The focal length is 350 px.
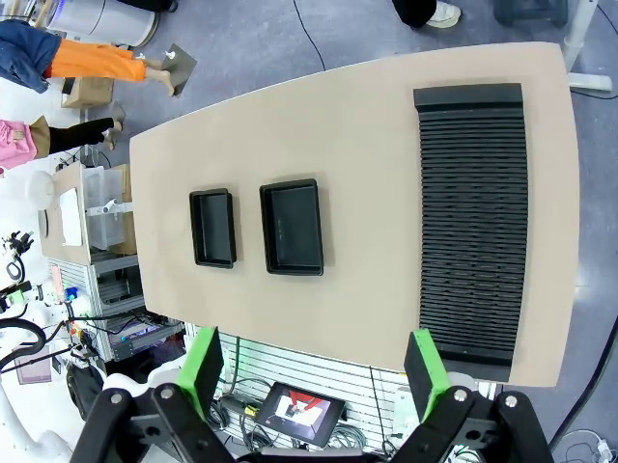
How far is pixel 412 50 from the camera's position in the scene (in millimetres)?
1329

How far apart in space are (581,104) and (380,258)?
3.959 feet

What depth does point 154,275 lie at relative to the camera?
104.3 cm

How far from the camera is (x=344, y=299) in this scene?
0.687 m

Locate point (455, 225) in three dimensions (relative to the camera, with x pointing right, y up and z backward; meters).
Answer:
(0.241, 0.026, -0.535)

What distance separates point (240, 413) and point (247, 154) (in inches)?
33.38

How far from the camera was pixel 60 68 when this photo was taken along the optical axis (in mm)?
1436

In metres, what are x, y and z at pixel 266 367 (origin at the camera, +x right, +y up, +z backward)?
(-0.135, -0.395, -1.027)

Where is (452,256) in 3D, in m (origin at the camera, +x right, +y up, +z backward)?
(0.239, -0.025, -0.544)

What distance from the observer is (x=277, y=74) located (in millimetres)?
1697

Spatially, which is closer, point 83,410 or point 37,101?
point 83,410

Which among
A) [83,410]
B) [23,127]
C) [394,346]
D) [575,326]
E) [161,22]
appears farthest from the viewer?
[161,22]

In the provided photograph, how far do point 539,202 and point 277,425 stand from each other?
2.818ft

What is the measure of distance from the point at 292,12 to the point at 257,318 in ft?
5.338

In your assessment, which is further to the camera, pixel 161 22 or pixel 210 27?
pixel 161 22

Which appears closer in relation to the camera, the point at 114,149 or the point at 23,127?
the point at 23,127

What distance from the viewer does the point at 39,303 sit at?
2073 millimetres

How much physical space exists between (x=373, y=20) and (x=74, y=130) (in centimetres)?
242.5

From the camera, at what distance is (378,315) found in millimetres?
652

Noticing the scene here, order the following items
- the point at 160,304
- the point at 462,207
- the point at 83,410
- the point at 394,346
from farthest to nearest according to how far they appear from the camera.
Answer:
the point at 83,410
the point at 160,304
the point at 394,346
the point at 462,207

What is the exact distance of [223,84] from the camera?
6.262 feet

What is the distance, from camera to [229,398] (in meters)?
1.097

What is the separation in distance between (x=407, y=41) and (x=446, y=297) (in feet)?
4.190
